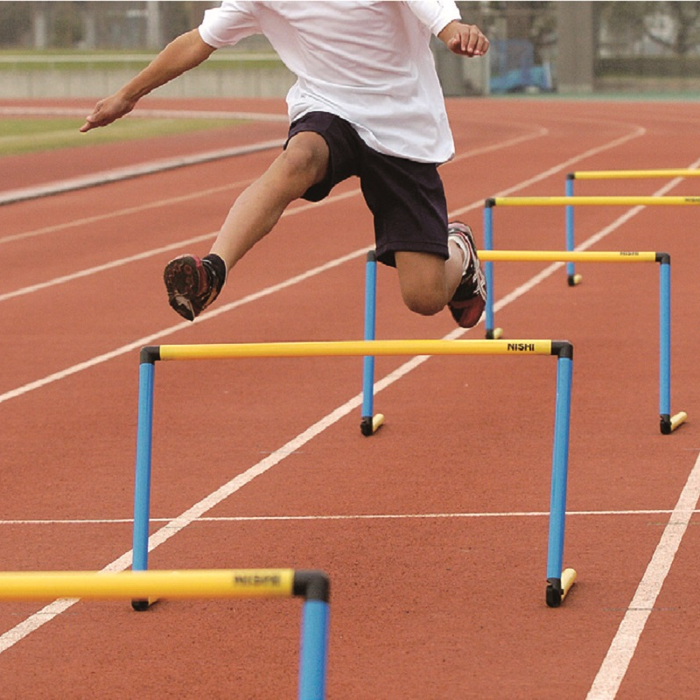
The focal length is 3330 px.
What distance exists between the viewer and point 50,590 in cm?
482

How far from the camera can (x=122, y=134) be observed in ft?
228

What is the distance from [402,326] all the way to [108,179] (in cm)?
2510

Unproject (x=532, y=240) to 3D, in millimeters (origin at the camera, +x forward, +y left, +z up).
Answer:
(32781, -1796, 1081)

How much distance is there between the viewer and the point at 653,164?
164 feet

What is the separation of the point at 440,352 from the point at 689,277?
17.1 meters

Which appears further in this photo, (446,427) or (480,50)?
(446,427)

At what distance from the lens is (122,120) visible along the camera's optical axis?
78812 mm

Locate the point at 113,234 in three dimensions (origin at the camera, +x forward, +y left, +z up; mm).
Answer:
(34812, 2474, 1203)

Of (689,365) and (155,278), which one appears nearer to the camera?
(689,365)

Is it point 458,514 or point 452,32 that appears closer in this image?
point 452,32

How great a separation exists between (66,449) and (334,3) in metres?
4.93

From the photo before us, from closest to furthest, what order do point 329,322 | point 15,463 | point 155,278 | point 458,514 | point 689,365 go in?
1. point 458,514
2. point 15,463
3. point 689,365
4. point 329,322
5. point 155,278

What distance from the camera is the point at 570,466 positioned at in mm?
14016

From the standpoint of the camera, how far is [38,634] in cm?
973

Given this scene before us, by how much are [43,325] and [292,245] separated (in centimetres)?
939

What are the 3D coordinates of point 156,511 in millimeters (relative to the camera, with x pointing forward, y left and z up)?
(12859, 748, -623)

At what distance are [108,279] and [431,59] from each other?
54.8ft

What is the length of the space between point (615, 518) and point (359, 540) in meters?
1.03

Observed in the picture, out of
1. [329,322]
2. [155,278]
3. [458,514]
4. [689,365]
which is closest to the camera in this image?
[458,514]

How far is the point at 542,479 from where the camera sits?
44.7 ft

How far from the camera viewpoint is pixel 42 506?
514 inches

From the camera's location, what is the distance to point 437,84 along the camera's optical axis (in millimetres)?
11219
